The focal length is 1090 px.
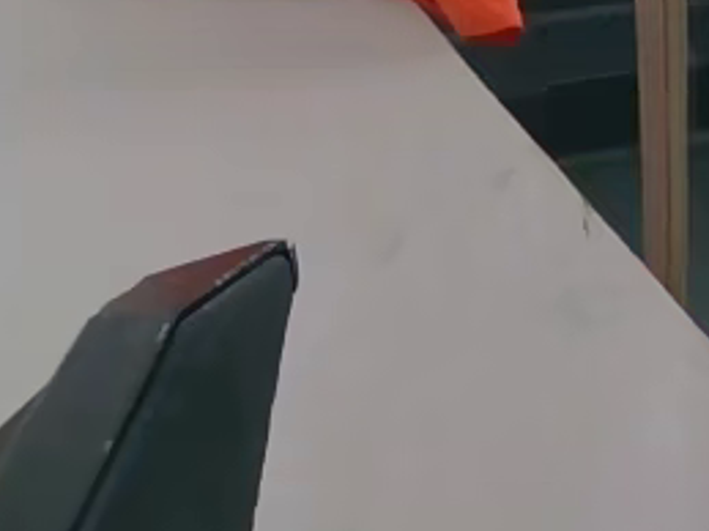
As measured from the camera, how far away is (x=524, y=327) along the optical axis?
27.3 cm

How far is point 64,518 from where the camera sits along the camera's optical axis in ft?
0.218

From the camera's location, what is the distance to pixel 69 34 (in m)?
0.439

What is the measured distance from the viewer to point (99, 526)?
6.7 cm

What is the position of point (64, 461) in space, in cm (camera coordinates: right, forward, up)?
(-1.7, 7.0, -1.2)

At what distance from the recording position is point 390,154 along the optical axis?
340mm

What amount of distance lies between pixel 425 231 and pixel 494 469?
87 mm

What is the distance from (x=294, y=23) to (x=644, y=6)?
1.326 feet

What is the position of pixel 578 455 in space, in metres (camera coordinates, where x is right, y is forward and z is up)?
(0.051, 0.240, -0.043)

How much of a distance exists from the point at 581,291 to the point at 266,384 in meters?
0.189

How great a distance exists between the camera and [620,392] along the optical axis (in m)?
0.250

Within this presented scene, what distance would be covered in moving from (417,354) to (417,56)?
141mm

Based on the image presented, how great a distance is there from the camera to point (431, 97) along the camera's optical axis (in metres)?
0.359

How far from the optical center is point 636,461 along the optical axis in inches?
9.25

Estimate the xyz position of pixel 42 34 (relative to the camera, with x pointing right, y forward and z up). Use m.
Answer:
(-0.119, 0.443, 0.091)

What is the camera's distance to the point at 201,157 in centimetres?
36.0
